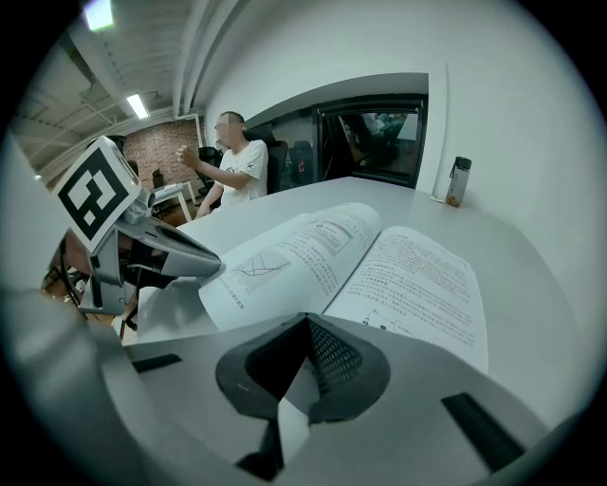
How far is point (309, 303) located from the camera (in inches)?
5.38

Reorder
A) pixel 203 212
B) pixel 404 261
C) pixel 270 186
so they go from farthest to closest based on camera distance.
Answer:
pixel 270 186 → pixel 203 212 → pixel 404 261

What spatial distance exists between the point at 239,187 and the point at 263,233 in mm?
696

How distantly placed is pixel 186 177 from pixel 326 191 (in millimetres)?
4169

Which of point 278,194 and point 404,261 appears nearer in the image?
point 404,261

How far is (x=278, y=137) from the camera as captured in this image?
4.923ft

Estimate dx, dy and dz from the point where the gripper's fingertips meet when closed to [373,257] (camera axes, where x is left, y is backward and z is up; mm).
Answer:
(-95, -74, 34)

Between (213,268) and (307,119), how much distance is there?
1.565m

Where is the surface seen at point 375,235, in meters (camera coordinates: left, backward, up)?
(-0.112, -0.223, 0.013)

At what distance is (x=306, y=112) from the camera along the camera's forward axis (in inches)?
42.91

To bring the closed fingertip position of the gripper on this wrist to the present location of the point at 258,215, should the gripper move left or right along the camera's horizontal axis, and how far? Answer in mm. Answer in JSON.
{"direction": "left", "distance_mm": 114}

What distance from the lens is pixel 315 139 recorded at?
114.6 centimetres

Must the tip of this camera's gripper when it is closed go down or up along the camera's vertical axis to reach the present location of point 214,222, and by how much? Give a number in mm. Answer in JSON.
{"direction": "up", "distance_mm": 107}

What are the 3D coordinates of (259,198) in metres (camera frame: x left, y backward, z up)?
(0.167, -0.476, 0.157)

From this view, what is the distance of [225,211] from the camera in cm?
39.4

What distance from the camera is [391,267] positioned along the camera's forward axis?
0.158 meters

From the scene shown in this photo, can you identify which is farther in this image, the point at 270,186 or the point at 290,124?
the point at 290,124

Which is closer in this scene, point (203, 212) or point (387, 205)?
point (387, 205)

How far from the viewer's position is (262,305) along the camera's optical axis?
12.4 cm

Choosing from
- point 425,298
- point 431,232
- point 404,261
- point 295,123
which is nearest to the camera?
point 425,298

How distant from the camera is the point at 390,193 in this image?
51.0 cm

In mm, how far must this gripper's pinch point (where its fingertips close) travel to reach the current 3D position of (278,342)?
38

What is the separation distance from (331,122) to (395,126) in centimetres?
58.1

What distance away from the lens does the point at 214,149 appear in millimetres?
1512

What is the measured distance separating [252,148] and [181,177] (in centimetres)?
357.7

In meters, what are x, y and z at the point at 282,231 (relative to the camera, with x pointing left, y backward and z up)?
(0.047, -0.268, 0.024)

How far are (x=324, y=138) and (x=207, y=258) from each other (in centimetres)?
142.8
